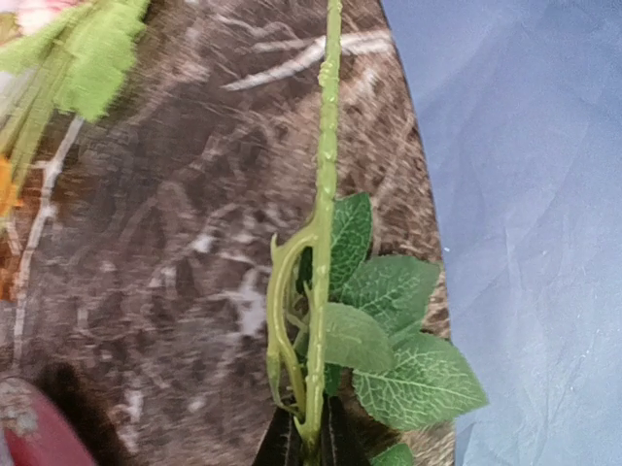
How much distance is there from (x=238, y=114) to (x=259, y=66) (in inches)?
0.94

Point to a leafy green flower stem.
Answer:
[325,194]

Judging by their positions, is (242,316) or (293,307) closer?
(293,307)

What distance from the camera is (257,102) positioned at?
5.16 inches

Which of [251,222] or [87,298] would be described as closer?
[251,222]

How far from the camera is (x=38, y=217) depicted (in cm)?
17.0

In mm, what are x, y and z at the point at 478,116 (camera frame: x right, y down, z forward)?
(66, -44, 107)

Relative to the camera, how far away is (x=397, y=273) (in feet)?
0.336

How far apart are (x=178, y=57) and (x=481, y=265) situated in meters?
0.166

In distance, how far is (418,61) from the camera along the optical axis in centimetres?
11.4

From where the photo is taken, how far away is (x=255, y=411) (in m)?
0.124

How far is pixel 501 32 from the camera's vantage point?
4.11 inches

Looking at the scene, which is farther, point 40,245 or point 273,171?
point 40,245

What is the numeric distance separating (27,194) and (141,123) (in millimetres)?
117

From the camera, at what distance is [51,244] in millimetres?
164

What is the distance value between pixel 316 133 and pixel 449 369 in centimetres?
9.6

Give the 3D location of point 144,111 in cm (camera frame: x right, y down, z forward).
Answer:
(-8.0, -6.2, 14.8)

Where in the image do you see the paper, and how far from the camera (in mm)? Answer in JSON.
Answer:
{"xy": [525, 194], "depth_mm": 101}

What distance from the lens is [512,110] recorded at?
10.3 cm
